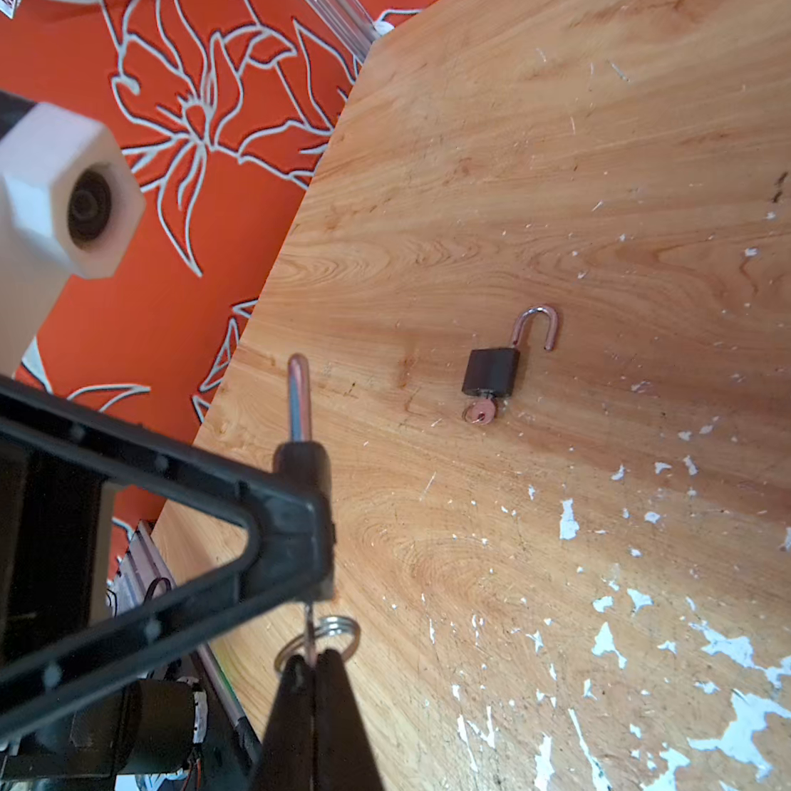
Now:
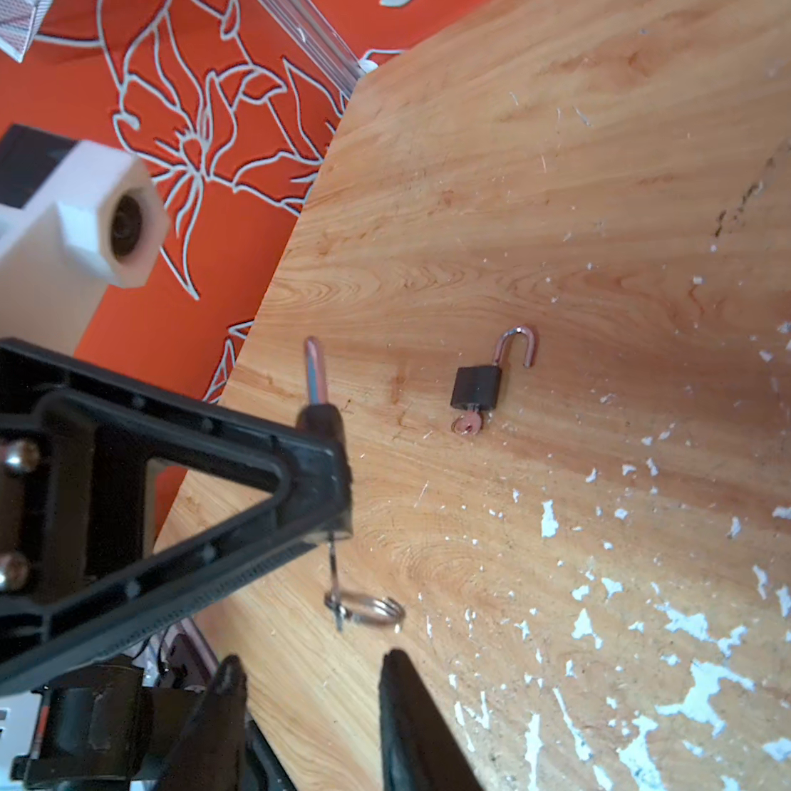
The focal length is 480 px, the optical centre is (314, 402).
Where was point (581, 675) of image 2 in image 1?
[600, 697]
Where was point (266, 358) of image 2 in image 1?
[269, 339]
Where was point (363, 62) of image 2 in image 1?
[379, 23]
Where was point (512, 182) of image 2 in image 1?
[537, 147]
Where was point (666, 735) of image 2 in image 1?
[700, 774]
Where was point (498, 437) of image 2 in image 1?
[514, 427]
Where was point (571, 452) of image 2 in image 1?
[596, 446]
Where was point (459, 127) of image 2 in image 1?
[479, 89]
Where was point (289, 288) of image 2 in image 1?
[295, 264]
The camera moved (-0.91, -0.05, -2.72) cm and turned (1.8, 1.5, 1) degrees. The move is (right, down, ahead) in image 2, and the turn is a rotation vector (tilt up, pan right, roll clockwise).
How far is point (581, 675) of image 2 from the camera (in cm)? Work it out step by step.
Same point in image 1: (600, 697)
Lens distortion: small, but non-square pixels can throw off triangulation
Depth by eye ≈ 24.0 cm
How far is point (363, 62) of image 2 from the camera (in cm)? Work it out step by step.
Same point in image 1: (379, 23)
Lens distortion: small, but non-square pixels can throw off triangulation
Depth by eye ≈ 72.1 cm
